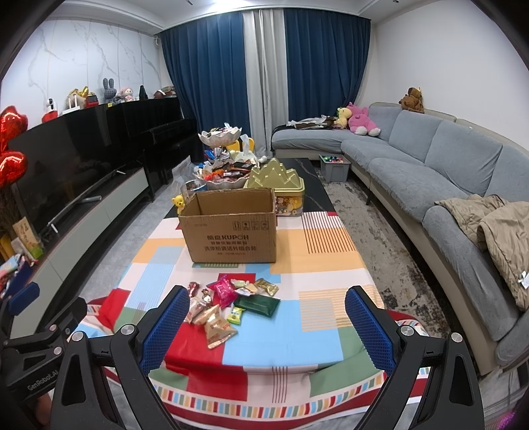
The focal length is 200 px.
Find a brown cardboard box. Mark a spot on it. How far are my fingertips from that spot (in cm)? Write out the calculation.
Where the fingertips would meet: at (269, 283), depth ~ 12.9 cm
Brown cardboard box: at (226, 226), depth ~ 46.0 cm
Forward = object depth - fingertip depth = 46.0 - 12.9 = 33.1 cm
Right of the fingertips ~ -9.4 cm
Down from the fingertips ~ -4.0 cm
Distance = sqrt(forward**2 + right**2 + down**2) = sqrt(33.1**2 + (-9.4)**2 + (-4.0)**2) = 34.6 cm
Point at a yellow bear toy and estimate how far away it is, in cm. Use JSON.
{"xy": [344, 114], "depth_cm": 229.0}
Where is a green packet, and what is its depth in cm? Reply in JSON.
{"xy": [263, 305], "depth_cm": 41.2}
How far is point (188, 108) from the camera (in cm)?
247.6
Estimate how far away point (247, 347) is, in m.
0.343
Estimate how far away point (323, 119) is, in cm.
219.2
